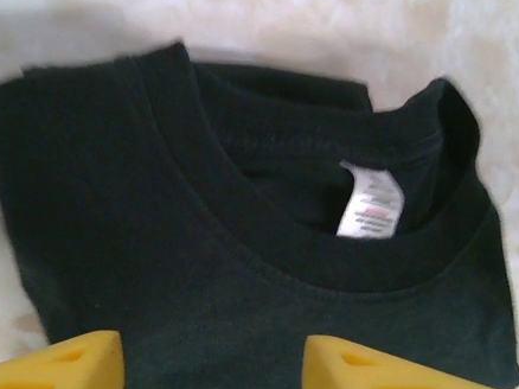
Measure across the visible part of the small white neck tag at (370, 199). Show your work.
True size ~ 2.7 cm
Endpoints: (369, 237), (372, 169)
Apparent size = sqrt((372 - 369)**2 + (237 - 169)**2) = 68 px
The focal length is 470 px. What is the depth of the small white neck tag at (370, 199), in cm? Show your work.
Depth = focal length * true size / apparent size = 470 * 2.7 / 68 = 18.7 cm
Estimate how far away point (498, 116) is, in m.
0.37
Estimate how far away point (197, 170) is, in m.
0.16
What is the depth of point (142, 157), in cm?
15.3
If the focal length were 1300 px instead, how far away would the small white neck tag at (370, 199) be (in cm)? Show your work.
Depth = focal length * true size / apparent size = 1300 * 2.7 / 68 = 51.6 cm
